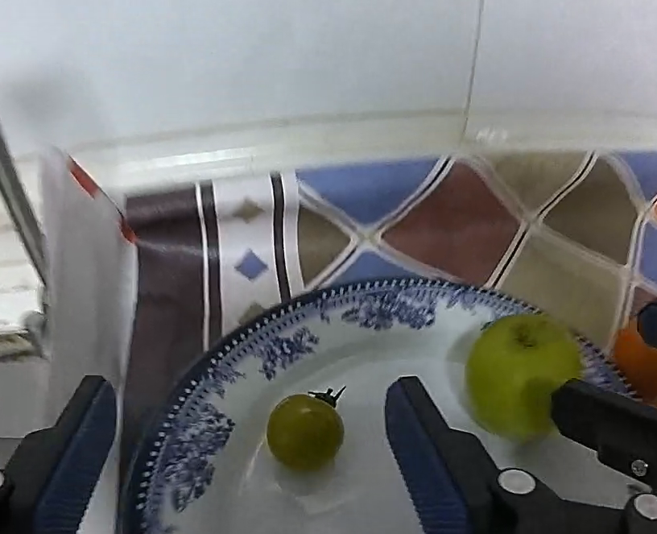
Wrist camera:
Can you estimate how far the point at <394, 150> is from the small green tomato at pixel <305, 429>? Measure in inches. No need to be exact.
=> 6 inches.
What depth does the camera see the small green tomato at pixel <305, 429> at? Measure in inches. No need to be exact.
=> 7 inches.
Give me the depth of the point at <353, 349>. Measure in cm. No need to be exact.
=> 22 centimetres.
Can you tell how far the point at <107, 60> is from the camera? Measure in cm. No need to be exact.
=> 21 centimetres.
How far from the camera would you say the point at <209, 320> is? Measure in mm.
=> 232 millimetres.
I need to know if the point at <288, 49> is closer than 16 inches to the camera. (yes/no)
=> Yes.
